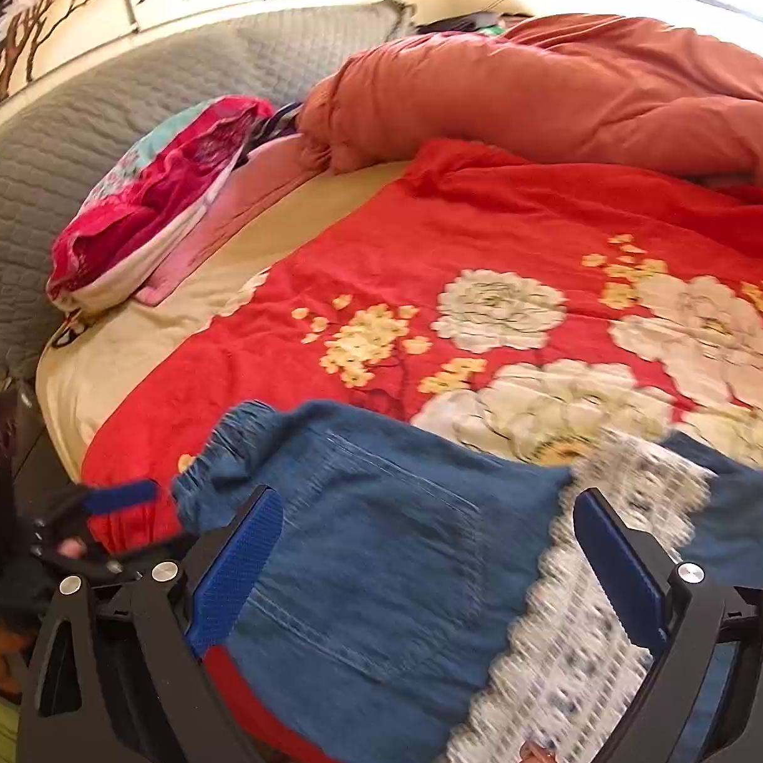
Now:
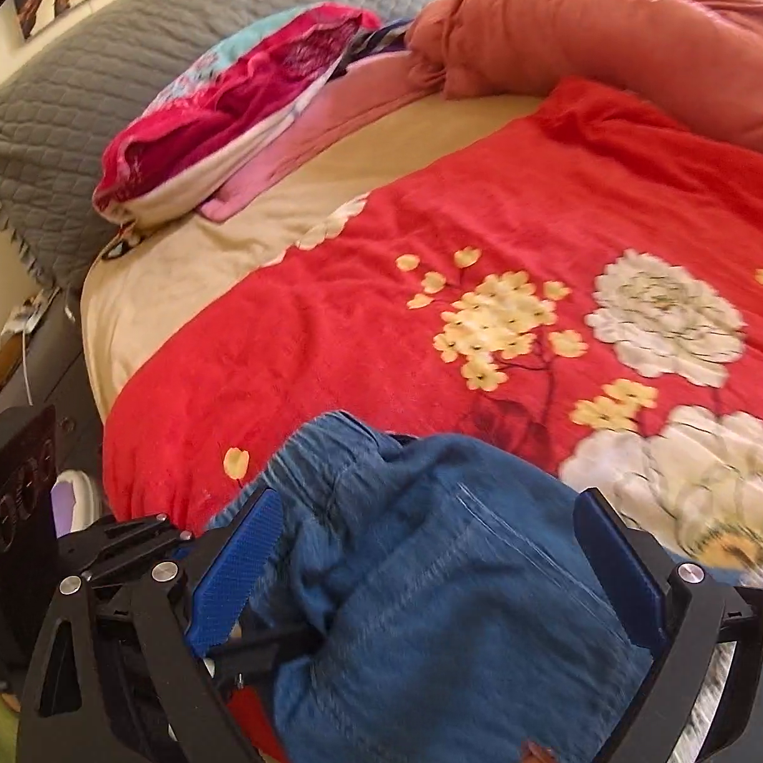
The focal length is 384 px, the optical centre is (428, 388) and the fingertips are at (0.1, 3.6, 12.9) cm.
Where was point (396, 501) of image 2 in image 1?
[283, 444]
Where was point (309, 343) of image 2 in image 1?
[234, 378]
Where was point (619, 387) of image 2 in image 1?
[455, 364]
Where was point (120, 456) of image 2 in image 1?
[98, 483]
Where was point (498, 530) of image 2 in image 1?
[357, 453]
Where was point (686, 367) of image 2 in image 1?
[512, 340]
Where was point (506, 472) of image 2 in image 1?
[364, 421]
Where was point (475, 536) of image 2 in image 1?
[340, 458]
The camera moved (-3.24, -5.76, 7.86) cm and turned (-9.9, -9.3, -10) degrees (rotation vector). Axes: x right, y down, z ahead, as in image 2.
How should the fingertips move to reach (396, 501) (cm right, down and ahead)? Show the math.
In image 1: (283, 444)
Lens distortion: small
Corrected for the turn = (283, 444) rotated by (9.9, 9.3, 10) degrees = (350, 357)
Shift in y = 357 - 501 = -144 px
Pixels from centre = 357 - 388 = -31 px
Depth = (focal length * move down - pixels from centre * move ahead) / shift = (384 * (-5.76) - (-31) * 7.86) / (-144) = (-2211.84 - (-243.66)) / (-144) = -1968.18 / (-144) = 13.7 cm
Right of the camera: about -1.2 cm
Down from the camera: about 4.2 cm
From the fingertips = (right, down, depth) - fingertips = (-1.2, 4.2, 13.7) - (0.1, 3.6, 12.9) = (-1.3, 0.6, 0.8) cm
Between the fingers? maybe
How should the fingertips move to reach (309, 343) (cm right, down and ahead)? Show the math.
In image 1: (234, 378)
Lens distortion: large, but it mostly cancels out here
Corrected for the turn = (234, 378) rotated by (9.9, 9.3, 10) degrees = (313, 286)
Shift in y = 286 - 343 = -57 px
Pixels from centre = 286 - 388 = -102 px
Depth = (focal length * move down - pixels from centre * move ahead) / shift = (384 * (-5.76) - (-102) * 7.86) / (-57) = (-2211.84 - (-801.72)) / (-57) = -1410.12 / (-57) = 24.7 cm
Right of the camera: about -7.9 cm
Down from the camera: about -3.0 cm
From the fingertips = (right, down, depth) - fingertips = (-7.9, -3.0, 24.7) - (0.1, 3.6, 12.9) = (-8.0, -6.6, 11.8) cm
Between the fingers? no
